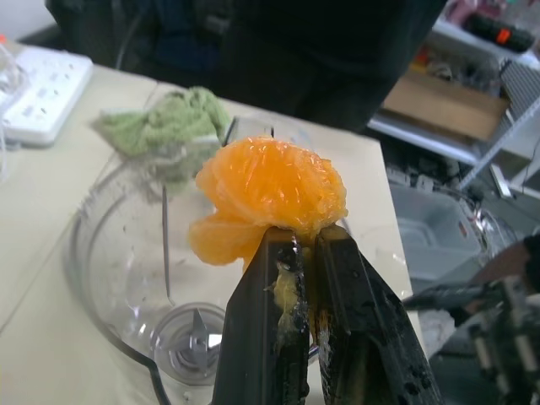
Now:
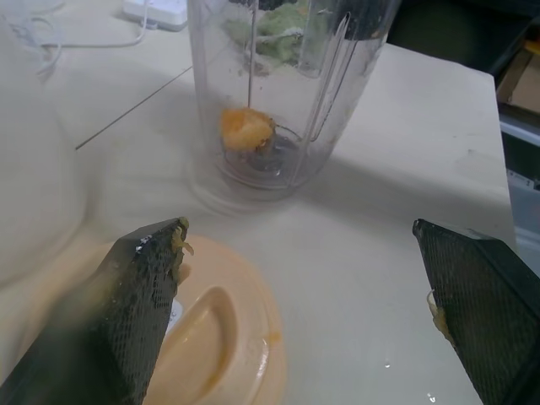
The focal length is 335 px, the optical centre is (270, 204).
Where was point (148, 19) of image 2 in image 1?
[8, 140]
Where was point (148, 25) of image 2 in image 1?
[8, 147]
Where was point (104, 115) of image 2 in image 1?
out of view
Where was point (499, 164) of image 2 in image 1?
[401, 258]
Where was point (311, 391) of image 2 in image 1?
out of view
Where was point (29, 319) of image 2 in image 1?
out of view
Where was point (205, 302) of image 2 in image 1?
out of view
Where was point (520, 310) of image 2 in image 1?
on the gripper
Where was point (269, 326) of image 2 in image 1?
out of view
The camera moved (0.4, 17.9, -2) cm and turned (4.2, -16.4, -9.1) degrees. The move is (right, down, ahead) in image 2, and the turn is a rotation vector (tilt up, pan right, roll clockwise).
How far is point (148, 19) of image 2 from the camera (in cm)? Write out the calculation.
In image 1: (8, 140)
Lens distortion: too large to triangulate
Estimated depth: about 46.4 cm
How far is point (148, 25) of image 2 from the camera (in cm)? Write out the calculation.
In image 1: (8, 147)
Lens distortion: too large to triangulate
Estimated depth: about 46.4 cm
